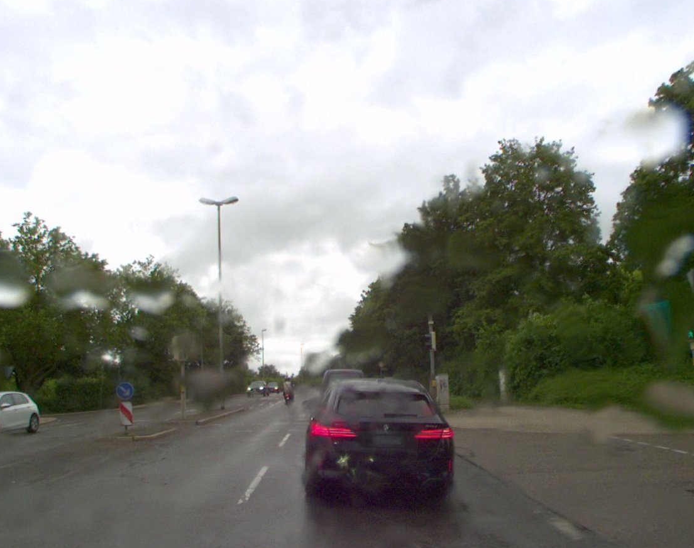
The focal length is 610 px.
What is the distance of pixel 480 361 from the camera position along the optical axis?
99.6ft

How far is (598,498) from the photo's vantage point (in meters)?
7.17

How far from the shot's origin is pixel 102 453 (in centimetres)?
1171

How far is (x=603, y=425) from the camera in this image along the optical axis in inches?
664

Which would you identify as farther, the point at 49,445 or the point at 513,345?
the point at 513,345

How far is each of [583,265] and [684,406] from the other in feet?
45.7

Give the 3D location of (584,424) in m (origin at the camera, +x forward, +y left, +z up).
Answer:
(17.07, -6.65, -4.24)

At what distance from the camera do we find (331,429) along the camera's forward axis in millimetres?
6694

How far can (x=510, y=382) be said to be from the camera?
26.7 meters

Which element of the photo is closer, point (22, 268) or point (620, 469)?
point (620, 469)

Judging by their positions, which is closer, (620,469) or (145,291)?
(620,469)

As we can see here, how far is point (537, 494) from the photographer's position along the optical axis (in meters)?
7.49

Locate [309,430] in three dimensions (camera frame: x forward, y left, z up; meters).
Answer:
(6.68, 0.43, -1.74)

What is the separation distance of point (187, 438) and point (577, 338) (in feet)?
53.6

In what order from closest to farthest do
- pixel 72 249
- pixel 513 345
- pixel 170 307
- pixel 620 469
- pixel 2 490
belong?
pixel 2 490 → pixel 620 469 → pixel 513 345 → pixel 72 249 → pixel 170 307

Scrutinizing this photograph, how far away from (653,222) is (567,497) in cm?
2290

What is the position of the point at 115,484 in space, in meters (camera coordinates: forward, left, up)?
(14.17, 5.72, -5.11)

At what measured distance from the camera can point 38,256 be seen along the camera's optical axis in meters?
45.1

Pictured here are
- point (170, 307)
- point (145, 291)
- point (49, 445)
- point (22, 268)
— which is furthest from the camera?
point (170, 307)

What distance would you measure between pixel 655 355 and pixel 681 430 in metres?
8.94

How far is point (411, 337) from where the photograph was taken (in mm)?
39079

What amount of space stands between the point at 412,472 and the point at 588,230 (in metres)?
28.0

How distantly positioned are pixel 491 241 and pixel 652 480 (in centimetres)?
2773
